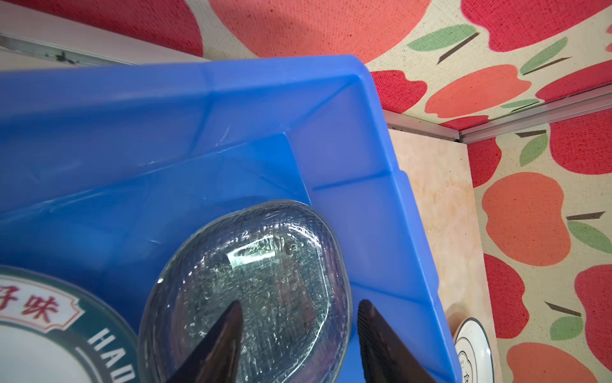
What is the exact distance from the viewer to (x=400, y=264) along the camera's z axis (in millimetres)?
161

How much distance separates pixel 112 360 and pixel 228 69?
0.151 m

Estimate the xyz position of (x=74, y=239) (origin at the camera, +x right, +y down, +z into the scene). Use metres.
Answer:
(-0.127, 0.027, 0.119)

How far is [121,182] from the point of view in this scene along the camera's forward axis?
13.3 centimetres

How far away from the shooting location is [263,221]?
15.0 centimetres

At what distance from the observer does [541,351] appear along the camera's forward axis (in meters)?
0.455

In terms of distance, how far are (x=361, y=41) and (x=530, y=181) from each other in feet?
1.696

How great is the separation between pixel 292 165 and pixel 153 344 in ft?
0.505

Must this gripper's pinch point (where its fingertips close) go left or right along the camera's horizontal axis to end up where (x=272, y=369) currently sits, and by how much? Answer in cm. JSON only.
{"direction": "left", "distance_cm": 1.9}

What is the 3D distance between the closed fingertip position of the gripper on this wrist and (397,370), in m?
0.044

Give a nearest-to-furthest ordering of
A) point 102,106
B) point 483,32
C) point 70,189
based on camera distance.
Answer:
point 102,106 → point 70,189 → point 483,32

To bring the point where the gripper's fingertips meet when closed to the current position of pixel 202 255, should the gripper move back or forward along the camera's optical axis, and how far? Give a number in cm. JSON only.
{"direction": "forward", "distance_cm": 3.4}

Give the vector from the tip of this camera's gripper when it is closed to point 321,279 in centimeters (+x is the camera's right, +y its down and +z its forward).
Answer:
(1.6, 1.7, 7.6)

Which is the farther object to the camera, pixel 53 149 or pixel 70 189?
pixel 70 189

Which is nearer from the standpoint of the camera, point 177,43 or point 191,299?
point 191,299

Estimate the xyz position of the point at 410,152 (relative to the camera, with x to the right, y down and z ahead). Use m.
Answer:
(0.178, -0.054, 0.350)

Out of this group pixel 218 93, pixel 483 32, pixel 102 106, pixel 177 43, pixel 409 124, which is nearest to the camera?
pixel 102 106

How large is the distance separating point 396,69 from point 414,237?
8.17 inches

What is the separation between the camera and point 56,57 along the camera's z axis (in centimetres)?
14.0

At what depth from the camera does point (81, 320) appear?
4.26 inches

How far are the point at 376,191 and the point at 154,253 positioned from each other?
0.513ft

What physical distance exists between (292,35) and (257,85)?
133 millimetres

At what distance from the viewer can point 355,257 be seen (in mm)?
193

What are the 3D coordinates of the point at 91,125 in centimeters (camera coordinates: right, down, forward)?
(-6.9, -1.9, 7.0)

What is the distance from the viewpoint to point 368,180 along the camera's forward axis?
0.159 meters

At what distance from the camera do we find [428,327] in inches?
6.32
